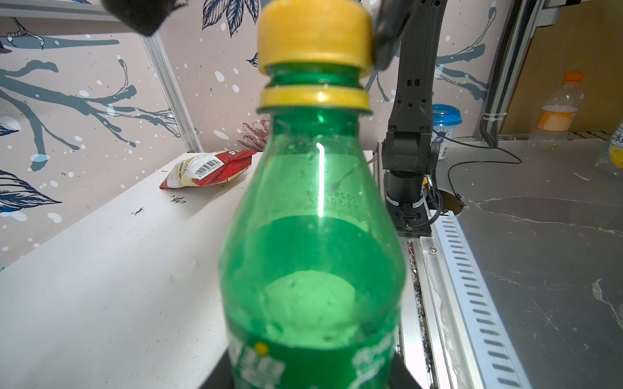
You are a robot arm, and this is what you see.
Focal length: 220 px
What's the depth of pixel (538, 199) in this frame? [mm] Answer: 412 mm
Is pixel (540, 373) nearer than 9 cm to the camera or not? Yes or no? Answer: No
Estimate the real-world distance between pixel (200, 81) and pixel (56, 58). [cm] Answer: 33.4 cm
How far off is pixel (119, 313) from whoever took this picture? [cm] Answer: 32.3 cm
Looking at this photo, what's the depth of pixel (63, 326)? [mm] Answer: 319 mm
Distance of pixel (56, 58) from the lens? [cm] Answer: 53.0 cm
